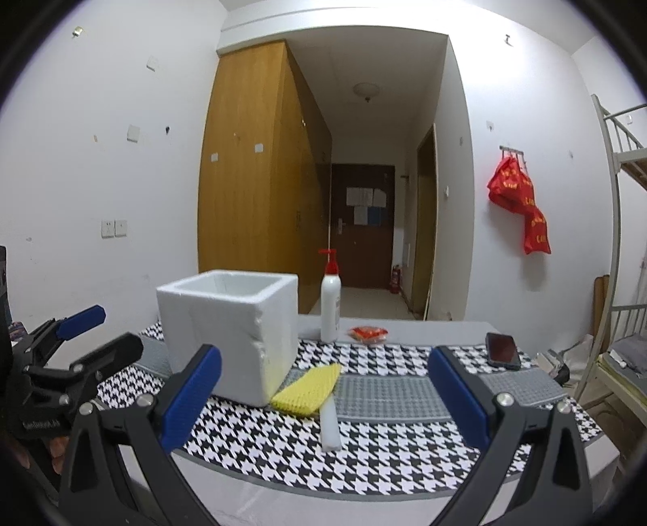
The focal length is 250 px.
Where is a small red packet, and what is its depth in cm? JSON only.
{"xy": [368, 334], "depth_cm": 52.6}
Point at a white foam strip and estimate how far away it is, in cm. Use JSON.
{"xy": [330, 421], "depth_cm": 27.8}
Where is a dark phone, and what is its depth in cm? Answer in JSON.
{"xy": [502, 350], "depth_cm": 42.1}
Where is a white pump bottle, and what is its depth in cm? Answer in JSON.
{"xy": [330, 308], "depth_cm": 51.2}
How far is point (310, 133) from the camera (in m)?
2.36
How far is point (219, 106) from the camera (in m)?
1.45
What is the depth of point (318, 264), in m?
3.31
